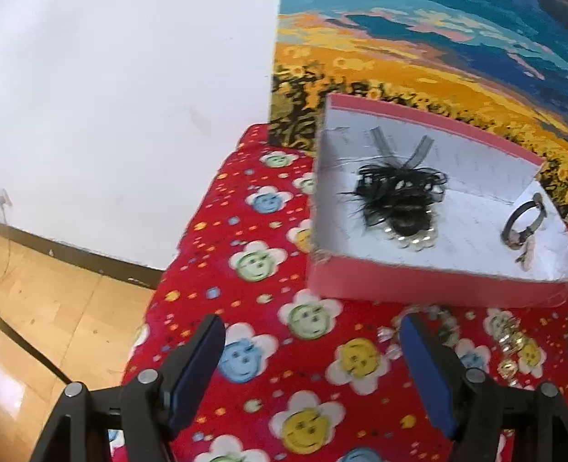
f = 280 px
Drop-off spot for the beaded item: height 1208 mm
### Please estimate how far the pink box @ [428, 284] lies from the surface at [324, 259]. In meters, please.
Approximately 0.073 m.

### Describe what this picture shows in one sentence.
A gripper's two dark fingers reach toward a table with a red flower-patterned cloth, where an open pink and white box holds a few small accessories and some beaded items lie in front of it.

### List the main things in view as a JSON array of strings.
["open pink and white box", "red flower-patterned cloth", "black frilly item with pale beads", "dark loop-shaped item", "beaded items on the cloth", "colourful painted picture", "white wall", "tiled floor", "dark gripper fingers"]

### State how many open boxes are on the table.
There is one open box on the table.

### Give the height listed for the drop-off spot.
1208 mm

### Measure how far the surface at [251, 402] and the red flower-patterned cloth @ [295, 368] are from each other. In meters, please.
Approximately 0.034 m.

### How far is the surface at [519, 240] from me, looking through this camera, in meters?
Approximately 0.227 m.

